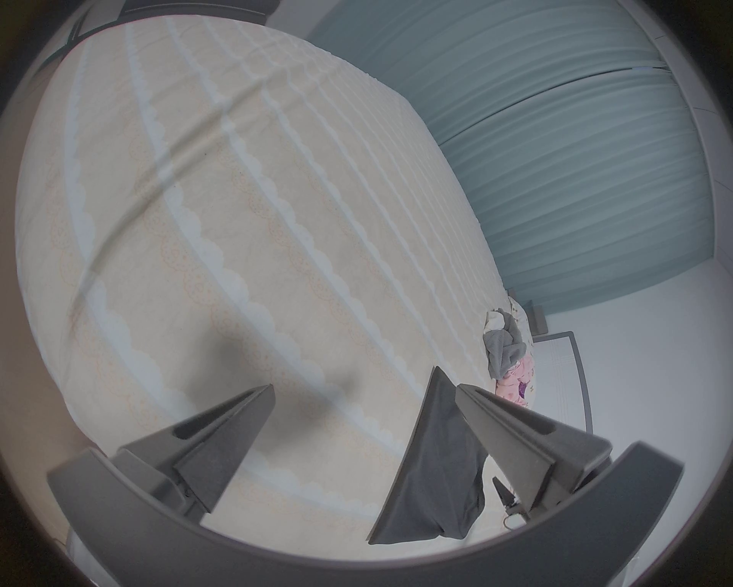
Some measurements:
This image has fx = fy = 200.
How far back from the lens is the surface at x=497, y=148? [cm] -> About 98.6 centimeters from the camera.
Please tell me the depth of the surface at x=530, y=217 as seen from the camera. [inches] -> That's 44.1 inches.
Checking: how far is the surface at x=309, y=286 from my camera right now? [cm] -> Approximately 16.3 centimeters.
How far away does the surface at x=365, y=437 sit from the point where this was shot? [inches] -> 6.4 inches from the camera.
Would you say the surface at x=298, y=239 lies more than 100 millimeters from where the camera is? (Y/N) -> Y.
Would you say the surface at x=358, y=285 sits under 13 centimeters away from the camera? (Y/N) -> N.
